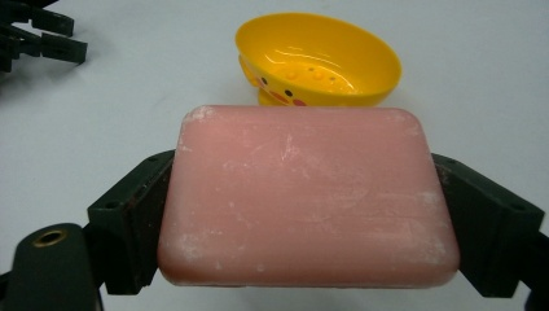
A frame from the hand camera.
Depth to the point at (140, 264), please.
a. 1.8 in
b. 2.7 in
b.
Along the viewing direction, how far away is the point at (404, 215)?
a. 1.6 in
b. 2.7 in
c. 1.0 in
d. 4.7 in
b.
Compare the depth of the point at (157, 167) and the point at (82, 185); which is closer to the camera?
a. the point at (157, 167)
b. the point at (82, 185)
a.
